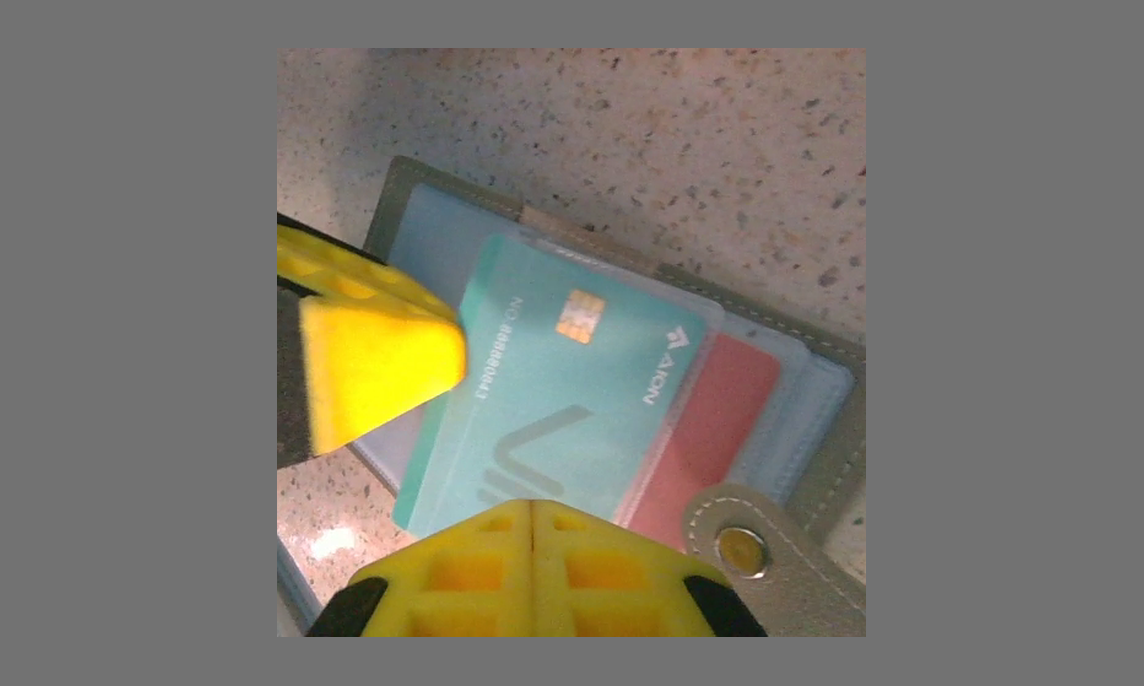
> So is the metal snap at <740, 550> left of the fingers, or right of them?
Right.
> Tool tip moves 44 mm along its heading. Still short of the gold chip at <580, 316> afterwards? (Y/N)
N.
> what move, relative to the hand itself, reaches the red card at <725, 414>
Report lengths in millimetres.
Right: 41 mm, up: 14 mm, forward: 18 mm.
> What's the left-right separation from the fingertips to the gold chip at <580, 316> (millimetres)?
Right: 11 mm.
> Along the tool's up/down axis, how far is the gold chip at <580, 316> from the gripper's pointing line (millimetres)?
Up: 31 mm.
